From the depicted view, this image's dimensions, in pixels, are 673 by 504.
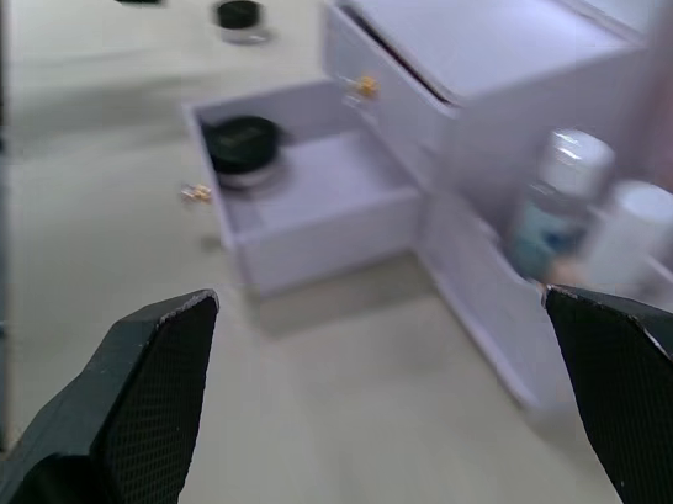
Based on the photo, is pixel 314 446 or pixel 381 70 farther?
pixel 381 70

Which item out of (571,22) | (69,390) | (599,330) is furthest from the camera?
(571,22)

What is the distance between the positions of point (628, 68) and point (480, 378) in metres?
0.185

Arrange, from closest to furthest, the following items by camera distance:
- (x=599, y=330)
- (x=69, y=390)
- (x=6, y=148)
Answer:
(x=69, y=390) → (x=599, y=330) → (x=6, y=148)

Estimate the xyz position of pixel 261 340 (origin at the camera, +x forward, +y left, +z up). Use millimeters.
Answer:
(272, 42, -50)

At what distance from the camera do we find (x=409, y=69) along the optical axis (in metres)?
0.261

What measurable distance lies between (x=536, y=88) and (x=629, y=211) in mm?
86

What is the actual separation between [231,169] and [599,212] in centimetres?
22.1

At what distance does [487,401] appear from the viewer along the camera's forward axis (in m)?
0.251

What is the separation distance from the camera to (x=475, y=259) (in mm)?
257

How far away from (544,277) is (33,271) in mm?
300

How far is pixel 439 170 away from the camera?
25.3cm

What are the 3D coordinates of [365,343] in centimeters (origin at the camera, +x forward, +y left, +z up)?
(27.3, -1.7, -5.1)

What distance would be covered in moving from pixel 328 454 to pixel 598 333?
0.570 ft

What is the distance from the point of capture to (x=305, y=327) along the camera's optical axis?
27.9 centimetres

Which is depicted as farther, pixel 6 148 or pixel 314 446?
pixel 6 148

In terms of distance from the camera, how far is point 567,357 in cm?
9.6

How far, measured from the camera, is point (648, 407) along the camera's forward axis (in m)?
0.069

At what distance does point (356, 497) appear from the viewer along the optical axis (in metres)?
0.215

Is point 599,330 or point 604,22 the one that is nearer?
point 599,330

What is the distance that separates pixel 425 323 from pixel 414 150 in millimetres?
100

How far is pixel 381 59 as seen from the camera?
0.271 m

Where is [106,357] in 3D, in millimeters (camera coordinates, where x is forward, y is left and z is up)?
(65, 31, -14)
